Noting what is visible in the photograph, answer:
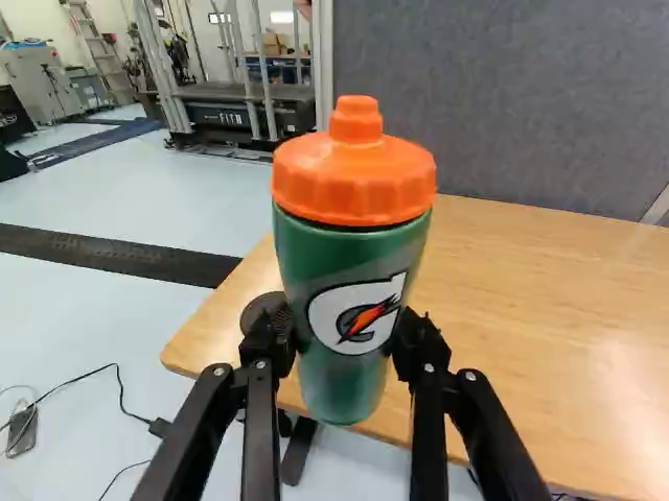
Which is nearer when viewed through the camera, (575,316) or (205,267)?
(575,316)

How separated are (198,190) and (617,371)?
8.658ft

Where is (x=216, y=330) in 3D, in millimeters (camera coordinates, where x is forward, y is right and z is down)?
(345, -176, 97)

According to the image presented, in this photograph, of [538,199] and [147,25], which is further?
[147,25]

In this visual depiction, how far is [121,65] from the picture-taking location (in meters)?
4.76

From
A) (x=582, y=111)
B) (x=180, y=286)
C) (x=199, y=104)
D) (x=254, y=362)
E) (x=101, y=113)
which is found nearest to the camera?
(x=254, y=362)

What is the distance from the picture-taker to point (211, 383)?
0.370 feet

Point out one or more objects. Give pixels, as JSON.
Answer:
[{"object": "green bottle", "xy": [350, 265]}]

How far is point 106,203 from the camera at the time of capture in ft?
6.61

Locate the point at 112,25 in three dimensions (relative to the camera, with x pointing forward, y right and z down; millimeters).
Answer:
(4358, -4292, -4396)

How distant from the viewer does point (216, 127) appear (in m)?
2.61

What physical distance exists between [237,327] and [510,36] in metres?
0.76

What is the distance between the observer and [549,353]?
325 millimetres

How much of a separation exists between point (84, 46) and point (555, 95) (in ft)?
22.85

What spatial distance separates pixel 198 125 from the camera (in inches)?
103.71

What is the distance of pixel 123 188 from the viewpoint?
2221mm

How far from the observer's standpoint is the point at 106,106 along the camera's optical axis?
15.354 feet

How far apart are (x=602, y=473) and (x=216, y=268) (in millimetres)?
1595
